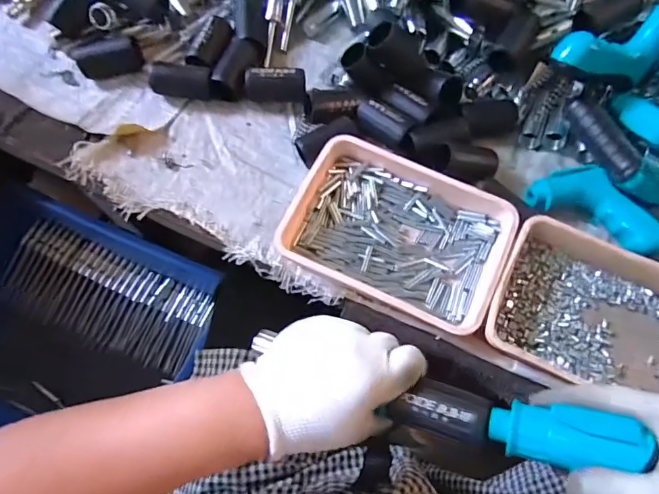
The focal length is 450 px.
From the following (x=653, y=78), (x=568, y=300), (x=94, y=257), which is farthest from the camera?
(x=94, y=257)

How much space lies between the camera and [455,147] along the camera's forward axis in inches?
17.02

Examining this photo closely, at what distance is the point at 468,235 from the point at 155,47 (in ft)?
1.359

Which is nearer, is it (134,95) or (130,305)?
(134,95)

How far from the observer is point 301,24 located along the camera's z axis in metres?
0.552

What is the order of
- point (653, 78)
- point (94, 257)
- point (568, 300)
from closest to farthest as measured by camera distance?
point (568, 300) < point (653, 78) < point (94, 257)

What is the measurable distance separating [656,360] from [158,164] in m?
0.528

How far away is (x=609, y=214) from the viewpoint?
1.439ft

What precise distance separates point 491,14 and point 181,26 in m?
0.345

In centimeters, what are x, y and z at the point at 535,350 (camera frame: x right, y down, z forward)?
(19.1, 9.6, 39.6)

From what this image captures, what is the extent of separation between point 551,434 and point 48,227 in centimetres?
79.2

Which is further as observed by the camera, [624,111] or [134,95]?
[134,95]

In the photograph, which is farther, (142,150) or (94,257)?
(94,257)

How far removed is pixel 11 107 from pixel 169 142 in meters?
0.173

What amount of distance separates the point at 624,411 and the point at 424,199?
0.877ft

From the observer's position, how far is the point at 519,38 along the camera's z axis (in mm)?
468

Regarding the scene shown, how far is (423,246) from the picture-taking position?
438 mm

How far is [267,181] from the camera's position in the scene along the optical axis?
18.84 inches

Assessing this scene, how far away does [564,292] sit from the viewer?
0.420m

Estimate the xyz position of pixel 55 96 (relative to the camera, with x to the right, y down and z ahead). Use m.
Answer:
(-0.295, -0.162, 0.524)

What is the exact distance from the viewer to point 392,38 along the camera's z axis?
1.472 feet

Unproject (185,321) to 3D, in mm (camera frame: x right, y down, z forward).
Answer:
(-221, 117, 713)

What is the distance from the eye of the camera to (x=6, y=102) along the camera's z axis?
52.0cm
